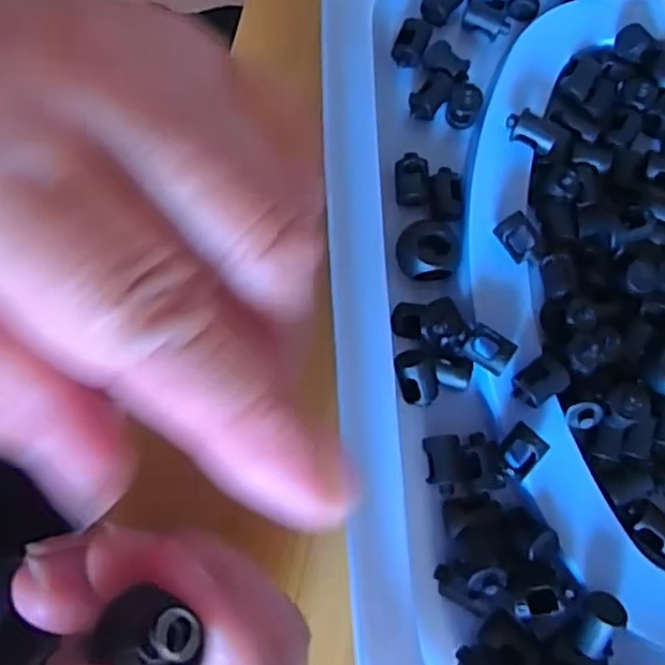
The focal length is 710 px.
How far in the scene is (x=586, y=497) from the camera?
0.188 metres

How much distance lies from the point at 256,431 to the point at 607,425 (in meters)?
0.120

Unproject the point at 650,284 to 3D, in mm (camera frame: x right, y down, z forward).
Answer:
(87, -13, 193)

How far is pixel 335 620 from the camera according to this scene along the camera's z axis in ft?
0.631

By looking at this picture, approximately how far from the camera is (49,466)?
123 mm

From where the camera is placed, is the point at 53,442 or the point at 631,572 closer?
the point at 53,442

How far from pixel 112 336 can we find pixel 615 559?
146 millimetres

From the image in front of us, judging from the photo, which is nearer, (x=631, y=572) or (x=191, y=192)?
(x=191, y=192)

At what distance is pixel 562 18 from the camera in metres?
0.213

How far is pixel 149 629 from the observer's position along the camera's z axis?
115mm

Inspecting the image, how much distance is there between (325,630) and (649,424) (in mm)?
100

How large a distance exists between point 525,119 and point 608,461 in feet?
0.317

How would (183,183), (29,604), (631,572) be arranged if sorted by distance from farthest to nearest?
(631,572) → (29,604) → (183,183)

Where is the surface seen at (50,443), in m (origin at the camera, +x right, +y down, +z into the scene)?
(-0.047, 0.018, 0.120)

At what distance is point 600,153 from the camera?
0.206m

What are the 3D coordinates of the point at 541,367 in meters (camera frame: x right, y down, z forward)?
(0.054, 0.009, 0.186)

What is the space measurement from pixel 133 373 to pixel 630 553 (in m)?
0.143

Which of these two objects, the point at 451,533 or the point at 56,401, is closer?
the point at 56,401

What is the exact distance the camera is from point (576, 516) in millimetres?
187

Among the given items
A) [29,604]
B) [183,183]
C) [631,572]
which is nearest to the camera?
[183,183]

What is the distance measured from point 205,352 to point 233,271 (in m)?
0.013

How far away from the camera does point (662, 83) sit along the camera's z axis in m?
0.206

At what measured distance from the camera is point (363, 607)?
17.2 cm
